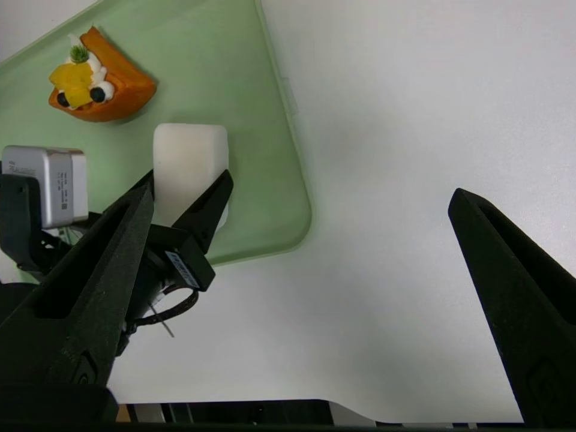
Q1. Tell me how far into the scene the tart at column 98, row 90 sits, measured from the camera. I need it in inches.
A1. 12.8 in

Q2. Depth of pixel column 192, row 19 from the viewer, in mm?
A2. 339 mm

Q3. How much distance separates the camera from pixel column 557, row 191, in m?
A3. 0.272 m

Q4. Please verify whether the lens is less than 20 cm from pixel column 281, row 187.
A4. no

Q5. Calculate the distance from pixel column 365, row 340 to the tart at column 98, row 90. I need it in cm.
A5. 31.3 cm

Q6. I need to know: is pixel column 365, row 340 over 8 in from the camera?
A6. yes

